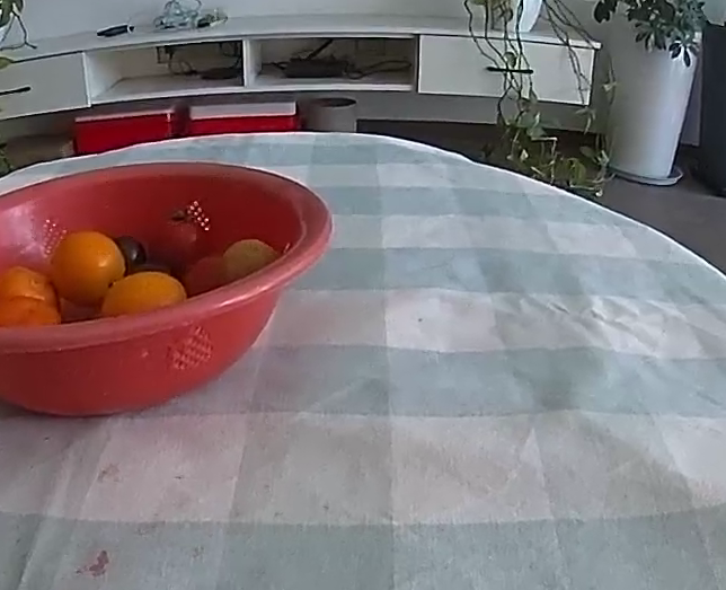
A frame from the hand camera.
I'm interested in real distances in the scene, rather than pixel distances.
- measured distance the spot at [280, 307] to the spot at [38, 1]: 2.28 m
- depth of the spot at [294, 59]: 2.17 m
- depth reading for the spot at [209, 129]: 2.15 m
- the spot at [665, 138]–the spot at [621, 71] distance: 0.25 m
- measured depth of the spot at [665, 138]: 2.00 m
